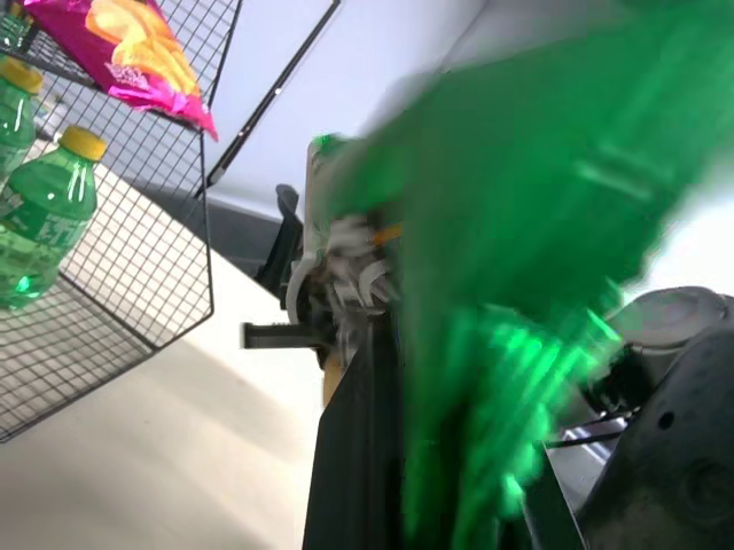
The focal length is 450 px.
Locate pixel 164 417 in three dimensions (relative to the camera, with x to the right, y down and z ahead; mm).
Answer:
(-170, 116, 375)

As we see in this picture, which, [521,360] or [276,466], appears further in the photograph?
[276,466]

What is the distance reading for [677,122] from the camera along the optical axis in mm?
53

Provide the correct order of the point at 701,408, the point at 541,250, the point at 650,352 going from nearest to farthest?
the point at 541,250, the point at 701,408, the point at 650,352

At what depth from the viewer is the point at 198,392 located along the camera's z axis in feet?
1.423

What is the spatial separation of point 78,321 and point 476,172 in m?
0.436

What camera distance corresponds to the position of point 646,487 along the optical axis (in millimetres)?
223

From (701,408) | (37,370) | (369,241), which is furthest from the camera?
(37,370)

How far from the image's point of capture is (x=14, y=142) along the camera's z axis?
364 mm

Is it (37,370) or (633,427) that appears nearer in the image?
(633,427)

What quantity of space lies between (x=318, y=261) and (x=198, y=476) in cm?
28.9

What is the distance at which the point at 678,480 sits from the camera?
0.207m

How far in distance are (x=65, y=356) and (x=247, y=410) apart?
173mm

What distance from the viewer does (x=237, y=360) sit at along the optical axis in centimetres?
52.5

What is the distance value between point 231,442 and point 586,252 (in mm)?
405

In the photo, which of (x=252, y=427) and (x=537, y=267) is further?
(x=252, y=427)

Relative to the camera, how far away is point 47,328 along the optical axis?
1.206 ft

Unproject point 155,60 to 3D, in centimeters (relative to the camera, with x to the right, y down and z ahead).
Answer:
(-14.8, -15.4, 31.0)

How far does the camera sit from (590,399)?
0.303 meters

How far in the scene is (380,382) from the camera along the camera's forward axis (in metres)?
0.074

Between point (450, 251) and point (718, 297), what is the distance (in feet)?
0.932

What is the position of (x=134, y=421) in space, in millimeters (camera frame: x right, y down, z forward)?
(-183, 111, 351)
